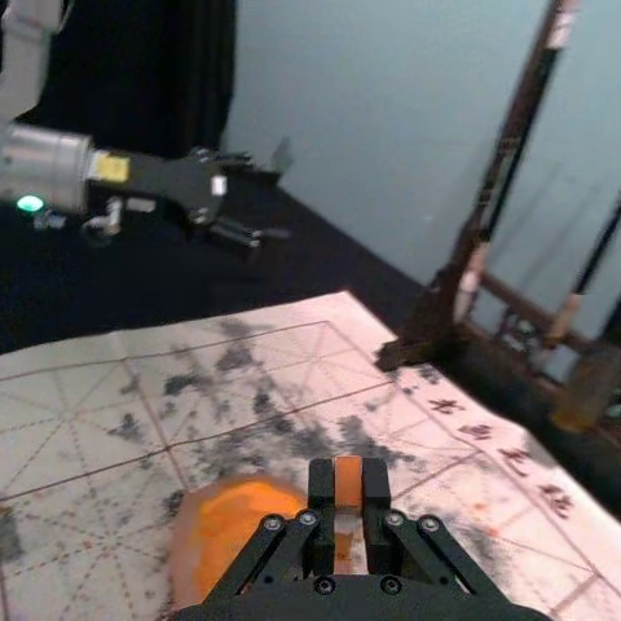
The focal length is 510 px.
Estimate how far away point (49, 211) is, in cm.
37.3
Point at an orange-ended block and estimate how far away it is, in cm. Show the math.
Location: (347, 465)
Opposite edges: (348, 456), (348, 507)
Span in pixels = 507 - 456 = 51 px
Real span ≈ 1.5 cm
Distance from the camera = focal length · real span / span in pixels = 510 · 1.5 / 51 = 15.0 cm
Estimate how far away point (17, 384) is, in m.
0.349
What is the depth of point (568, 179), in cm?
45.8
